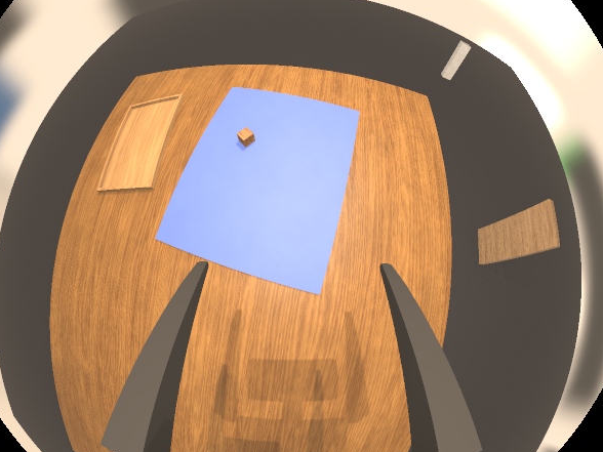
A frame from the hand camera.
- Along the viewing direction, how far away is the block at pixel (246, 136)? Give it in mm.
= 339
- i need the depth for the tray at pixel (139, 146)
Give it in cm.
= 35.3
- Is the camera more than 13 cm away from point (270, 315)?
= Yes
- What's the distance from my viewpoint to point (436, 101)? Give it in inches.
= 64.0
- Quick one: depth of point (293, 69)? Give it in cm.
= 42.4
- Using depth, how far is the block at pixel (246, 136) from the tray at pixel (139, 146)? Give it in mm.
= 249
